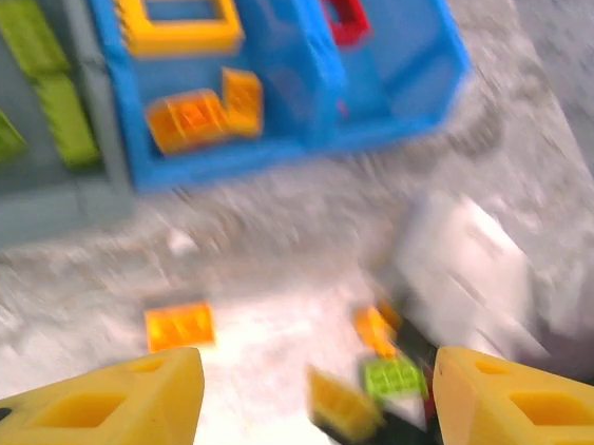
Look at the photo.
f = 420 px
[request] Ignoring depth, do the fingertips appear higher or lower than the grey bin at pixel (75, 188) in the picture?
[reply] lower
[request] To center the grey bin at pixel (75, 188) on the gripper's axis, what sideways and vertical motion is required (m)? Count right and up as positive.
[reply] -0.159, -0.029
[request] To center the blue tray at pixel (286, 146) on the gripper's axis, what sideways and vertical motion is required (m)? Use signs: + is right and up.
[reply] -0.026, -0.026
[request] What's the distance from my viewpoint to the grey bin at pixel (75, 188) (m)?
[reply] 0.270
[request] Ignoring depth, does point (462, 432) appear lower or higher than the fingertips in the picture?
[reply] lower
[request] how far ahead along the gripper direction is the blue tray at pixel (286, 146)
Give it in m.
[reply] 0.269
